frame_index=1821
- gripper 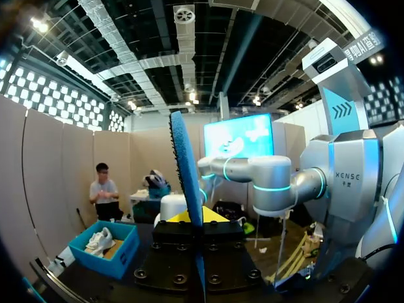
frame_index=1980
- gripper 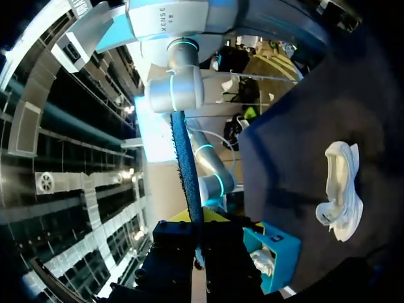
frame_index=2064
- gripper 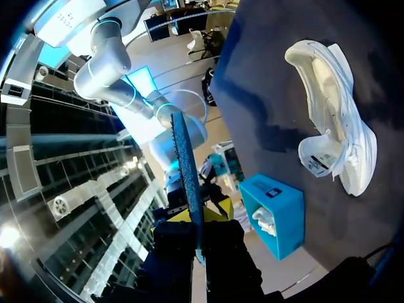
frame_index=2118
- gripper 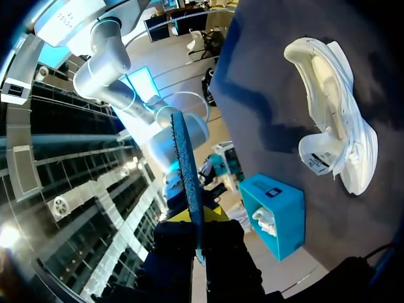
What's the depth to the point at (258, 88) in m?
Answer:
Around 0.42 meters.
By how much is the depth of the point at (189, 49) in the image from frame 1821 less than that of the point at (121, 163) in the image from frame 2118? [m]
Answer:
2.18 meters.
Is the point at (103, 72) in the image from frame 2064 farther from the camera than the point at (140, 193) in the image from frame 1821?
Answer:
No.
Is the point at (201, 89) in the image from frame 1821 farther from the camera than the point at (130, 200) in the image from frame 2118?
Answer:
Yes.
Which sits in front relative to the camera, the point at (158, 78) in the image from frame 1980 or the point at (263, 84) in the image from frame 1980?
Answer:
The point at (158, 78) in the image from frame 1980.
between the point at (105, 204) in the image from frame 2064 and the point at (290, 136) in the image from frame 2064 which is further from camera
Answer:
The point at (105, 204) in the image from frame 2064.
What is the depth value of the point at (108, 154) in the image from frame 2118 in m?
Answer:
Around 4.77 meters.
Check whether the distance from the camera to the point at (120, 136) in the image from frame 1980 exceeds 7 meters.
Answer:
No.
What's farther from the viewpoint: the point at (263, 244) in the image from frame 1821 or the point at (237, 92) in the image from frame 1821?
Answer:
The point at (237, 92) in the image from frame 1821.
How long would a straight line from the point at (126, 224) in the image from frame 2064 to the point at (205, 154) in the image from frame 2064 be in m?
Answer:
Around 4.32 meters.
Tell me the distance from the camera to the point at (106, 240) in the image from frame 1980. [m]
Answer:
Around 3.36 meters.
